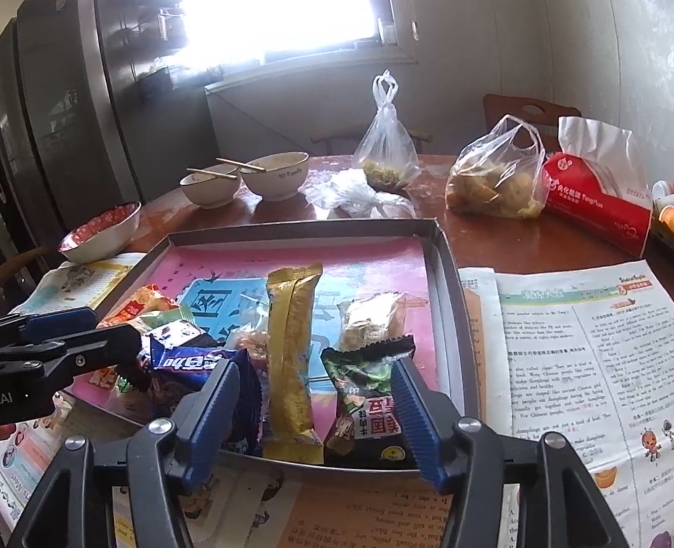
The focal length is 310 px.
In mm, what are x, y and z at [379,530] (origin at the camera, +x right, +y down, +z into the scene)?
(23, 125, 113)

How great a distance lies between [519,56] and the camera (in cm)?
87.5

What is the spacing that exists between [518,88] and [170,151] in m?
1.404

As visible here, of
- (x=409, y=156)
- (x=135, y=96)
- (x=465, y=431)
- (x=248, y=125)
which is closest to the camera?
(x=465, y=431)

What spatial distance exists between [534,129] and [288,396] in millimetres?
418

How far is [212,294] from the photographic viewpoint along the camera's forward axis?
271 millimetres

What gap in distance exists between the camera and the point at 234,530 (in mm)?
114

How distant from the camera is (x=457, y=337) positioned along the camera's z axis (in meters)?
0.182

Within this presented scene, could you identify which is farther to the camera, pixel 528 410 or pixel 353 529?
pixel 528 410

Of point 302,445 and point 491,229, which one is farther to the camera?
point 491,229

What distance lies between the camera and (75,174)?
2.429ft

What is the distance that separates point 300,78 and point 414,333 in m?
1.245

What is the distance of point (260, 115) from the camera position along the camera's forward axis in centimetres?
119.7

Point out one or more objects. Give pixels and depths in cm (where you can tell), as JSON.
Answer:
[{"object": "blue packet", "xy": [191, 362], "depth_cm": 13.6}, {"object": "long gold packet", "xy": [293, 349], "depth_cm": 15.6}, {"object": "red tissue pack", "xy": [594, 197]}, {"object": "dark green packet", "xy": [365, 400], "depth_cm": 13.5}, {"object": "tray", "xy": [447, 284], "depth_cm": 22.3}]

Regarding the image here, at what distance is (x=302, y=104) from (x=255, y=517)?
52.68 inches

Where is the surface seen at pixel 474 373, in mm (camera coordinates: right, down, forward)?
(71, 50, 142)

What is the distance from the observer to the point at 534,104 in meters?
0.838

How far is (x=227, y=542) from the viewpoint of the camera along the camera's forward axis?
10.8 cm
